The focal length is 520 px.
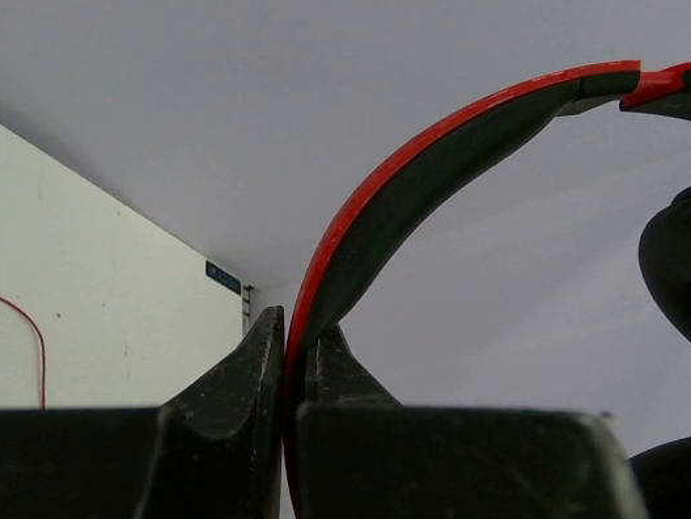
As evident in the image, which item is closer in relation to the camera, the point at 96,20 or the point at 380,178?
the point at 380,178

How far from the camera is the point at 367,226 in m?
0.12

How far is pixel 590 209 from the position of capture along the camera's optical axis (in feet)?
2.79

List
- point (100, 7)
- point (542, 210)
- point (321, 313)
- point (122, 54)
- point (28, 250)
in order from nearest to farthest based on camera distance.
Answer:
point (321, 313) < point (100, 7) < point (122, 54) < point (28, 250) < point (542, 210)

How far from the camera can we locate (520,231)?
2.914 ft

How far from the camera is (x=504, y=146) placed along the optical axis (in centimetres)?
12.0

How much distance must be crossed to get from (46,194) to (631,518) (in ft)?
2.47

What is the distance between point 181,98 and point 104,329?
0.32 meters

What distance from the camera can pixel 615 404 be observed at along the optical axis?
731 mm

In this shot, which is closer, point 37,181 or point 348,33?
point 348,33

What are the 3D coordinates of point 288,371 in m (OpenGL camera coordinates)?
(-0.013, -0.025, -0.115)

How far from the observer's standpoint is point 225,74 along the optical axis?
596mm

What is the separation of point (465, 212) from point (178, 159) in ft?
1.58

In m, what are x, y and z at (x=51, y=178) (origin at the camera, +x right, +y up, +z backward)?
(-0.395, 0.108, -0.669)

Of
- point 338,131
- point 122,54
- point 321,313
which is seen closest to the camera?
point 321,313

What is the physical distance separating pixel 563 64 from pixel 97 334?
0.68 m

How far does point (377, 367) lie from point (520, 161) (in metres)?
0.41

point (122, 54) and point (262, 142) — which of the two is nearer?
point (122, 54)

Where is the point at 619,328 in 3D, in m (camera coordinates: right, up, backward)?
(0.402, -0.101, -0.767)

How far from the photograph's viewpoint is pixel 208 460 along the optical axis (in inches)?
1.81

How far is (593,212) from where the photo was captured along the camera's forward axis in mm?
845

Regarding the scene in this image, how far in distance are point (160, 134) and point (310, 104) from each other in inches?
7.98

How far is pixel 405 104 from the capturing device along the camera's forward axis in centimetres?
66.9
